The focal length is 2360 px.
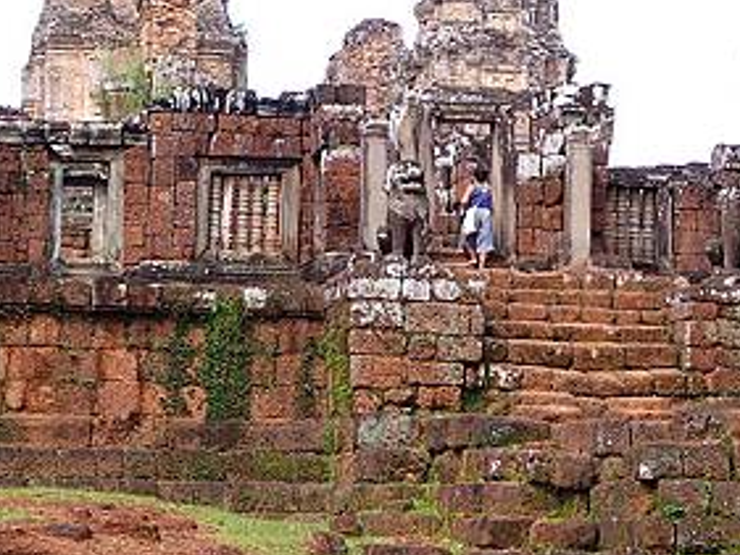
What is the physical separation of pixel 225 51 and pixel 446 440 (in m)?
22.0

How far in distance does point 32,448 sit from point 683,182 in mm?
8168

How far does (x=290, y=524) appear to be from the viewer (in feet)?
66.7

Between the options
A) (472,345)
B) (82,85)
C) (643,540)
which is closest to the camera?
(643,540)

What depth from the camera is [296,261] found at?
24.7m

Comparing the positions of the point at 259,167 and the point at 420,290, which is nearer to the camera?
the point at 420,290

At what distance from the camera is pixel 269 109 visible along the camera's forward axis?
24904 mm

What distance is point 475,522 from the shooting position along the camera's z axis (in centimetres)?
1741

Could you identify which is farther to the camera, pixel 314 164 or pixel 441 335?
pixel 314 164

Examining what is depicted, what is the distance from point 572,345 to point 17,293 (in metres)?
5.25

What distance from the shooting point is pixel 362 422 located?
1968 centimetres

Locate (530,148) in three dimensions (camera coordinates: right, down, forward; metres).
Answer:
(1.72, -1.38, 25.33)

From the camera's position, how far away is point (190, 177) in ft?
80.8

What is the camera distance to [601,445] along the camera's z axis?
686 inches

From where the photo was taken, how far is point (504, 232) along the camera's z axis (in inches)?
977

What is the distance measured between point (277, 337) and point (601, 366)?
3.16m

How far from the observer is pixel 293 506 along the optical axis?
2126cm

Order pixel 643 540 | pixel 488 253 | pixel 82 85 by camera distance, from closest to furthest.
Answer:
pixel 643 540, pixel 488 253, pixel 82 85

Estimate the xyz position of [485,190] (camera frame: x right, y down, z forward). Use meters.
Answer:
(1.18, -0.89, 24.05)

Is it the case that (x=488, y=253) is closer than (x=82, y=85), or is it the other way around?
(x=488, y=253)

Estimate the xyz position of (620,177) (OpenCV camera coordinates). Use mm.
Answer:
(2732, -1096, 25897)

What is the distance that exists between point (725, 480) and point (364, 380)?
4212mm

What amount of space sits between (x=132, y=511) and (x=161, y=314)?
130 inches
